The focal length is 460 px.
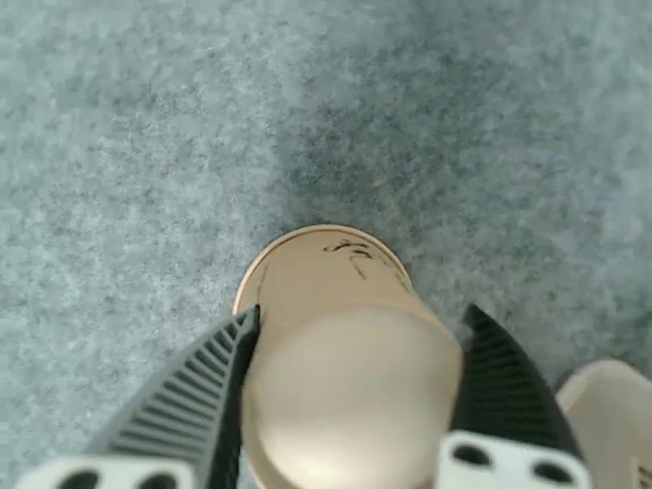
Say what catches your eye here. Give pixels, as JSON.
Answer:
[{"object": "paper cup", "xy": [351, 357]}]

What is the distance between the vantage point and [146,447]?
8.2cm
